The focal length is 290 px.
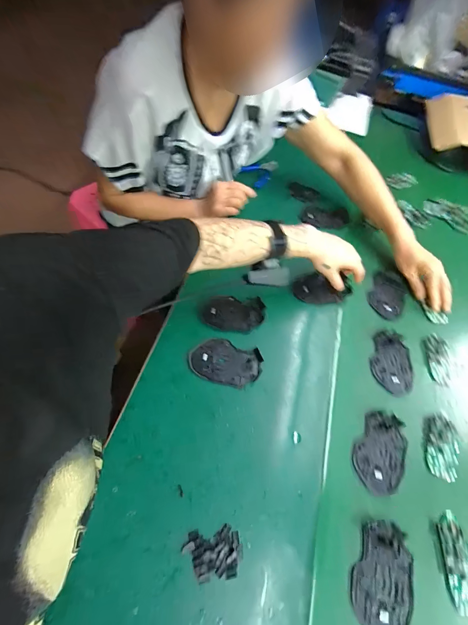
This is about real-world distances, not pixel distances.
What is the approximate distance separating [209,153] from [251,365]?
48.7 centimetres

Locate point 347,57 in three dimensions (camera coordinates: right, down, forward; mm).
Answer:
(381, -852, 976)

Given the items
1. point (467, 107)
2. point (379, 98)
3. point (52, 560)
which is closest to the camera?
point (52, 560)

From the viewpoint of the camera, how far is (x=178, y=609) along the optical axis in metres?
0.324

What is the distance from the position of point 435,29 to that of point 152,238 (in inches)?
55.77

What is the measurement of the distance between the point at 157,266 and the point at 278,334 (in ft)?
0.822

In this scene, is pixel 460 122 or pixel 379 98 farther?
pixel 379 98

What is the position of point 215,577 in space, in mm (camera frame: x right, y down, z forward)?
(-22, 308, 340)

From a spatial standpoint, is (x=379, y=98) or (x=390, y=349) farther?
(x=379, y=98)

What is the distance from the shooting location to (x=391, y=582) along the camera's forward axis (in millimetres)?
361

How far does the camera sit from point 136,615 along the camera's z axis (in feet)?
1.044

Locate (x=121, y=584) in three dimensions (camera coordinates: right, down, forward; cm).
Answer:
(-12.7, 30.5, 32.7)

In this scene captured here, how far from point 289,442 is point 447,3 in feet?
4.816

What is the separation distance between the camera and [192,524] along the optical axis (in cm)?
36.3

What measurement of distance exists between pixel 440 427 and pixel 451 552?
163 mm

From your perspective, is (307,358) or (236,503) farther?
(307,358)

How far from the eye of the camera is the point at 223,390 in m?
0.452

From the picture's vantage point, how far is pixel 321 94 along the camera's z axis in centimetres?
97.3

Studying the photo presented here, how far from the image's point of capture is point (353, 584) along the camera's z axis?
1.168 ft

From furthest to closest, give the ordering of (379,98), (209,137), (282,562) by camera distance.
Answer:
(379,98) > (209,137) > (282,562)

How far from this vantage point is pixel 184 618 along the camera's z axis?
32.0 centimetres

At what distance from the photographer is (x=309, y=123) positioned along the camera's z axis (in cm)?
63.1

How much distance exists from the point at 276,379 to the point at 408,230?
0.407 m
